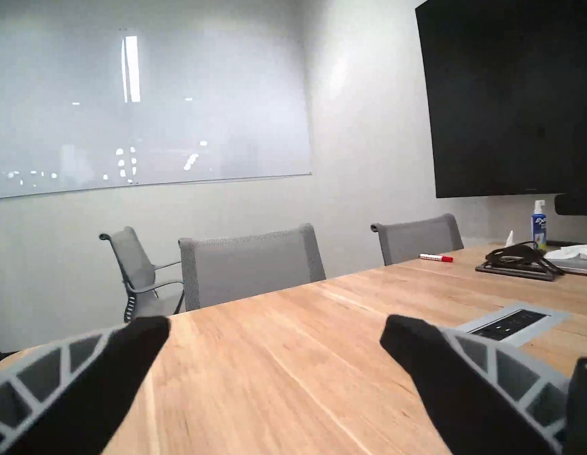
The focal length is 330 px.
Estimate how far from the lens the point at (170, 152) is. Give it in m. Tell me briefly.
Roughly 2.48 m.

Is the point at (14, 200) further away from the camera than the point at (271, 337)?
Yep

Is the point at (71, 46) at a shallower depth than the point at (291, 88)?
Yep

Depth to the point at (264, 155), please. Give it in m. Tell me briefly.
2.79 m.

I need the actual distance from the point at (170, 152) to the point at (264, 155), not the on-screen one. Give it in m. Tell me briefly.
approx 0.78 m

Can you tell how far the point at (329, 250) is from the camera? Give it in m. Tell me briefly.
About 2.89 m from the camera.

